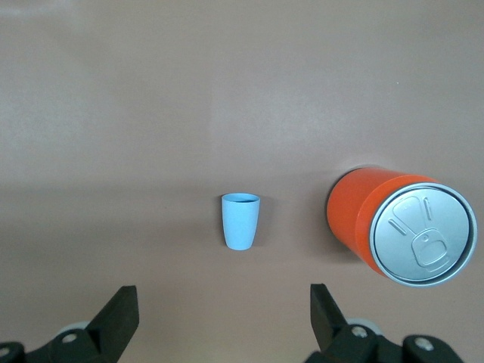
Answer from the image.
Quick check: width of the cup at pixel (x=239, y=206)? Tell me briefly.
Something like 71 mm.
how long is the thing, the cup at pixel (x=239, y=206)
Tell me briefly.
close to 120 mm
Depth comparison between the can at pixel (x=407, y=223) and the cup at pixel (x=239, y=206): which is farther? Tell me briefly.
That's the cup.
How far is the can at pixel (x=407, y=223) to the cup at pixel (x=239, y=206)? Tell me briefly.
Somewhere around 289 mm.
